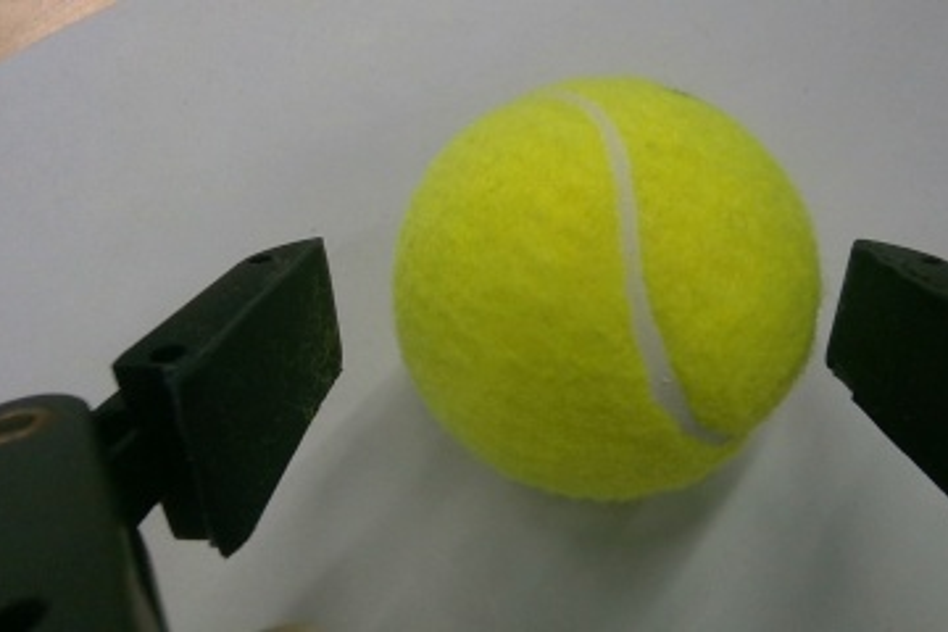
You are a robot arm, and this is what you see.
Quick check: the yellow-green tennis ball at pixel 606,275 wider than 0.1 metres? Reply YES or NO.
NO

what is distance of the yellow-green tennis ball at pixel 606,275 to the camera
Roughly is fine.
roughly 6 centimetres

